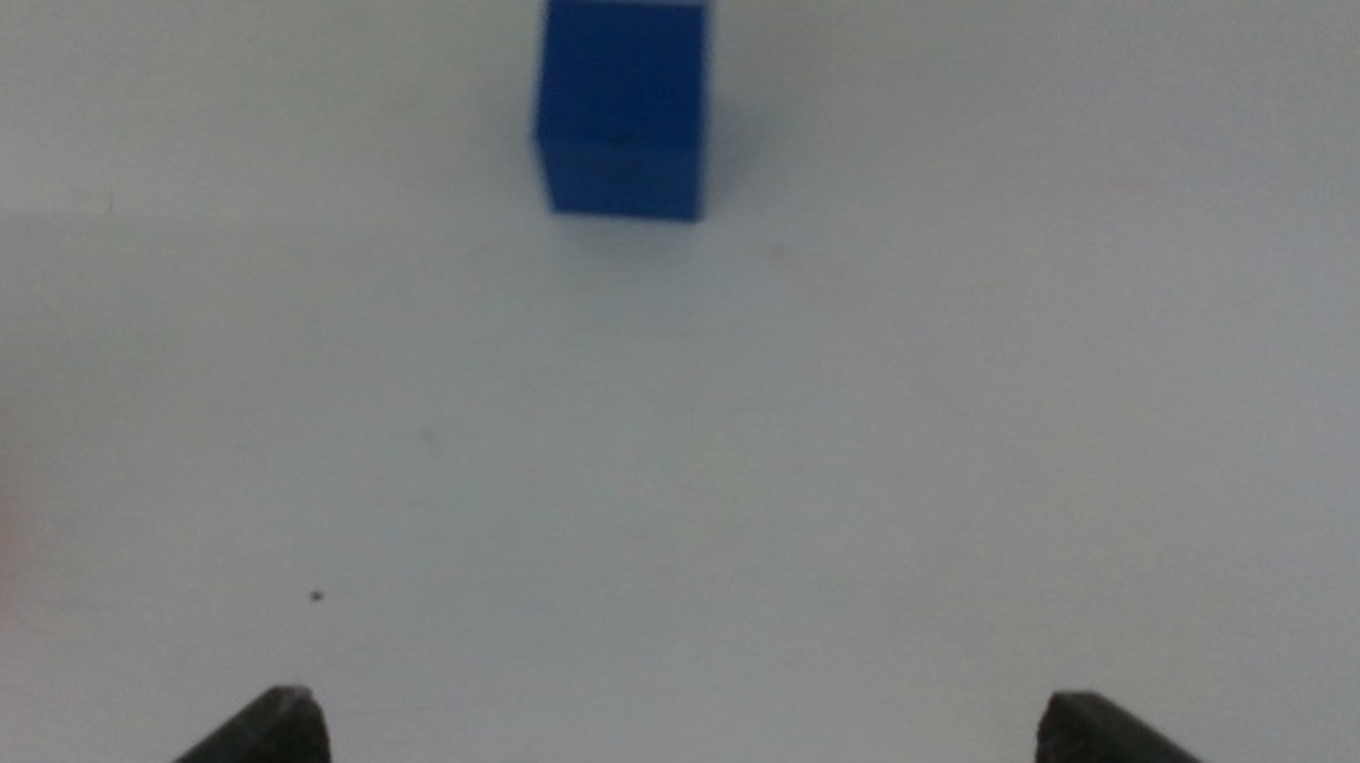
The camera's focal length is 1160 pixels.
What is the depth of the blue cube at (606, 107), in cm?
32.8
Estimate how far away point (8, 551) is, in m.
0.351
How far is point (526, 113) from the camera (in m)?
0.379
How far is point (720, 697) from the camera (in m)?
0.335
